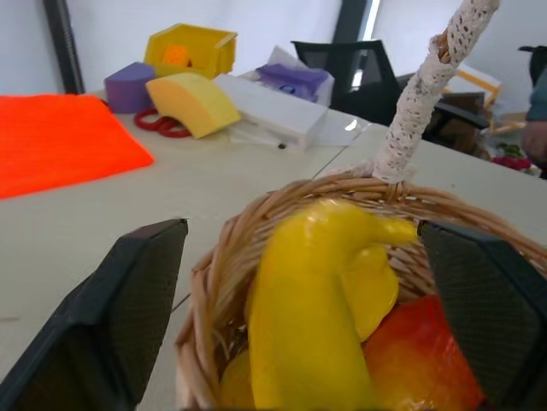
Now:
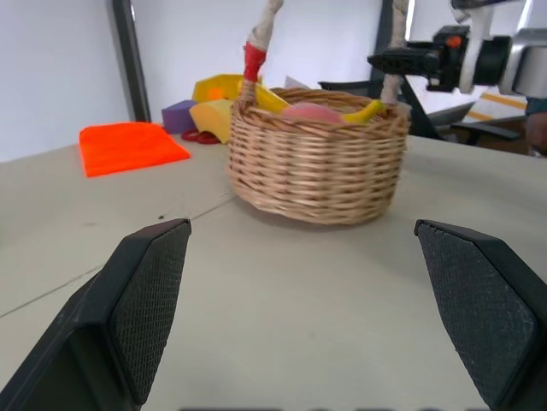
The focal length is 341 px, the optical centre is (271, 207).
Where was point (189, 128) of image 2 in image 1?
[143, 106]
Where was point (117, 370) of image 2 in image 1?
on the gripper
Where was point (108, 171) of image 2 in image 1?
[30, 190]
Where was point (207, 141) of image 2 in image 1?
[173, 134]
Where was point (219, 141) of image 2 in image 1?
[190, 134]
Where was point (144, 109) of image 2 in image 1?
[70, 58]
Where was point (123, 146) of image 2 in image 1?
[49, 139]
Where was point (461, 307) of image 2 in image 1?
on the gripper
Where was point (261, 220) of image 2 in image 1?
hidden
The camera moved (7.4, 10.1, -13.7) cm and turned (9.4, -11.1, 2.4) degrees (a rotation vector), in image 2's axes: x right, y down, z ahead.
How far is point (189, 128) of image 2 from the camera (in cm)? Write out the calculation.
In image 1: (143, 106)
Lens distortion: small
Corrected for the turn = (143, 106) rotated by (-9.4, 11.1, -2.4) degrees = (214, 172)
Disparity in y = 172 - 128 = 44 px
Pixels from centre = 172 - 207 = -35 px
Depth = (focal length * move down - pixels from centre * move ahead) / disparity = (341 * 10.1 - (-35) * (-13.7)) / 44 = (3444.1 - 479.5) / 44 = 2964.6 / 44 = 67.4 cm
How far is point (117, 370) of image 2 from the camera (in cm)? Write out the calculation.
In image 1: it moves with the camera, so can't triangulate
Depth by eye ~ 6.3 cm
